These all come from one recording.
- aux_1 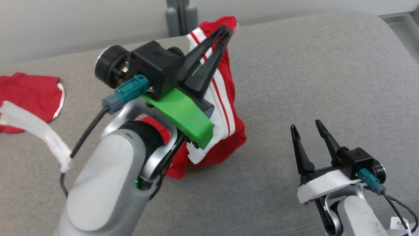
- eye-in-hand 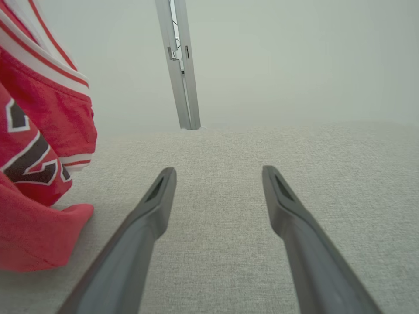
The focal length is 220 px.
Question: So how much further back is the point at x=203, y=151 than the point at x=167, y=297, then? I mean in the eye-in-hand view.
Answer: ~18.2 cm

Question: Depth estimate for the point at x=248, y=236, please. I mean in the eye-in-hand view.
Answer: ~21.5 cm

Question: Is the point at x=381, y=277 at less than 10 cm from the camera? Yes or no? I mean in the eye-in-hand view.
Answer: no

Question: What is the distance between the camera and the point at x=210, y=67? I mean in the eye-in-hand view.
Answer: ~65.9 cm

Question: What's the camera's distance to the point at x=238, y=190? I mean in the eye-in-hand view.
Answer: ~26.9 cm

